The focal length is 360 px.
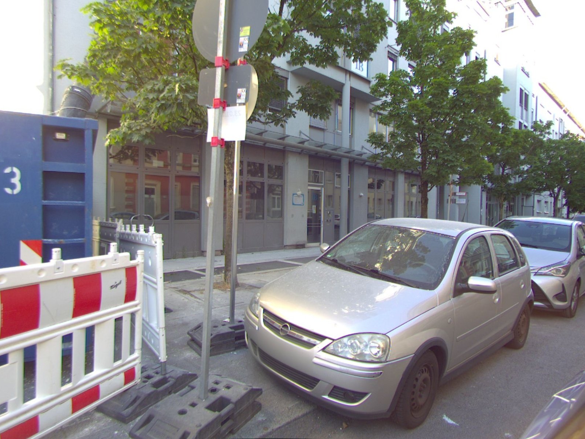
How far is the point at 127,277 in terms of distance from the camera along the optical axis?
6.51m

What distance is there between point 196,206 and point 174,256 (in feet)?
5.05

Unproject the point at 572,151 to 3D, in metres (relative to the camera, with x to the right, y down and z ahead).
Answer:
(19.36, -4.55, 26.14)

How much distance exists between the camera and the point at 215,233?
2333 millimetres

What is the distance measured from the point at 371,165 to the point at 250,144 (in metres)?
7.15

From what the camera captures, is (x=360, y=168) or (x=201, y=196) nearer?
(x=201, y=196)

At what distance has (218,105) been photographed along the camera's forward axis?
90.5 inches

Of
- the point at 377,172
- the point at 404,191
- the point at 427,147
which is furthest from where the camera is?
the point at 404,191

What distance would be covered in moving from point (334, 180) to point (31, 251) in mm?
13031

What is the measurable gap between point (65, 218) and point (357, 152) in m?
12.5

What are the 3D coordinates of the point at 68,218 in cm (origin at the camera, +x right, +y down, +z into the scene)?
(-193, -1, 303)

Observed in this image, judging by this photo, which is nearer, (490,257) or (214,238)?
(214,238)

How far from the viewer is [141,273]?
7618 millimetres

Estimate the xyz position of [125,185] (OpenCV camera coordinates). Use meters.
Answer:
(-11.33, -2.22, 24.01)

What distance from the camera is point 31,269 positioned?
2750 mm

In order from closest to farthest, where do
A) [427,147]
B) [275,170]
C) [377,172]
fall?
[427,147] < [275,170] < [377,172]

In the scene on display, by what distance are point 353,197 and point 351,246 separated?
40.2 feet

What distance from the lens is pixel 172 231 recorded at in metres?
9.97

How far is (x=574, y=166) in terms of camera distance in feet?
87.0

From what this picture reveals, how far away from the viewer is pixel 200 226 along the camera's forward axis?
10617 mm

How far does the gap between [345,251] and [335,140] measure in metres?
11.8

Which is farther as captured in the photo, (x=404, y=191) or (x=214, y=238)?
(x=404, y=191)

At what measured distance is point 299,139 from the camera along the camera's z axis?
39.9 feet
